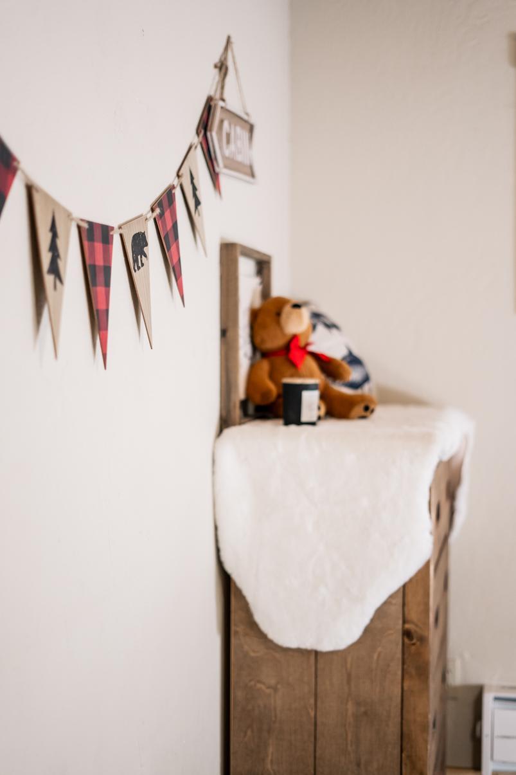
1. Can you see whether the white faux fur throw or the navy blue patterned pillow is farther from the camera? Answer in a sentence.
From the camera's viewpoint, the farther of the white faux fur throw and the navy blue patterned pillow is the navy blue patterned pillow.
2. Estimate the distance between the camera and the black candle jar. (Unit: m) Answer in a sentence.
The black candle jar sits 2.35m from the camera.
3. What's nearer the camera in this picture, the surface at x=509, y=539 or the surface at x=395, y=613? Answer in a sentence.
Comparing how far the surface at x=509, y=539 and the surface at x=395, y=613 are from the camera, the nearer is the surface at x=395, y=613.
4. Compute the depth of the brown teddy bear in camera coordinates. (Unit: m) Answer in a sentence.
From the viewpoint of this photo, the brown teddy bear is 2.46m away.
5. Need depth of the surface at x=65, y=487 from the camera. (Unit: m) Answer in a sentence.
Relative to the camera, the surface at x=65, y=487 sits at a depth of 1.75m.
6. How far into the scene is the surface at x=422, y=73, counting from the camera (m)? Answer in a sentence.
The estimated depth of the surface at x=422, y=73 from the camera is 2.80m.
7. Could you work out the distance between the brown teddy bear at x=296, y=361 and the navy blue patterned pillow at x=339, y=350 (m)? Answer in a sentence.
Going straight from the brown teddy bear at x=296, y=361 to the navy blue patterned pillow at x=339, y=350 covers 0.26m.
